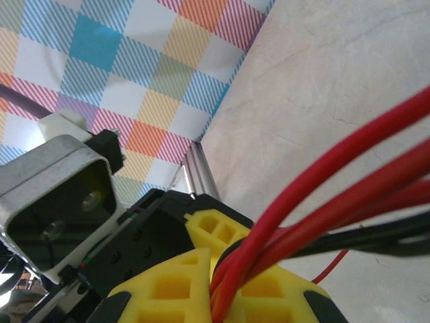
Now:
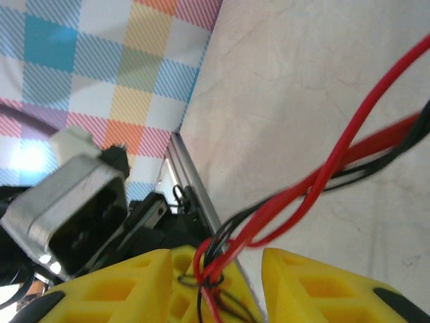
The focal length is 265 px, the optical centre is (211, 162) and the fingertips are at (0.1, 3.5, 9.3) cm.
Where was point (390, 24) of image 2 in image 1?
[428, 75]
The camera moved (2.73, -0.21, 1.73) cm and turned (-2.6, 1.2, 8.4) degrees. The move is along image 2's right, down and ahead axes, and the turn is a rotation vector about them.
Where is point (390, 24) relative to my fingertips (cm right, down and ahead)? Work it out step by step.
In image 1: (428, 75)
Lens distortion: small, but the parallax is too slight for a reliable depth
Depth ≈ 20.9 cm
Right of the camera = (x − centre x) × depth / focal length = (390 − 211) × 20.9 / 265 = 14.1 cm
Down from the camera = (y − centre y) × depth / focal length = (24 − 162) × 20.9 / 265 = -10.9 cm
From the fingertips = (right, down, depth) − fingertips = (14.1, -10.9, 20.9) − (0.1, 3.5, 9.3) = (14.0, -14.4, 11.6) cm
Would the fingertips close on that exact spot? no
